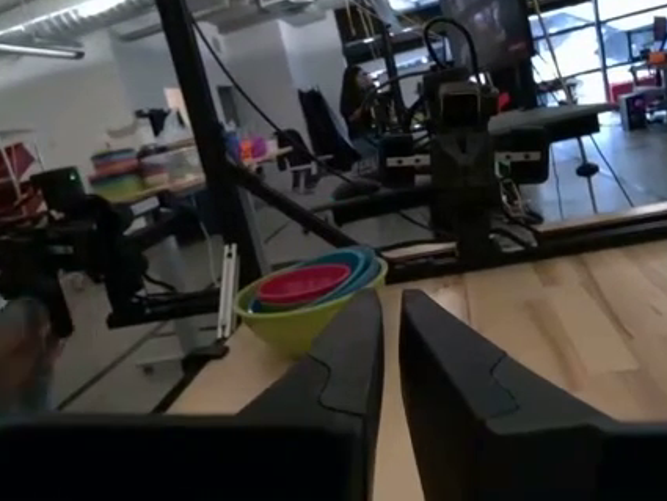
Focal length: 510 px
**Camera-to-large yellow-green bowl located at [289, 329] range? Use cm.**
around 54.3 cm

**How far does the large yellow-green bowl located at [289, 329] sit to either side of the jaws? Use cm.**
6.4 cm to the left

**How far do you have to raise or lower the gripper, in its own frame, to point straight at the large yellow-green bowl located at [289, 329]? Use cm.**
24.3 cm down

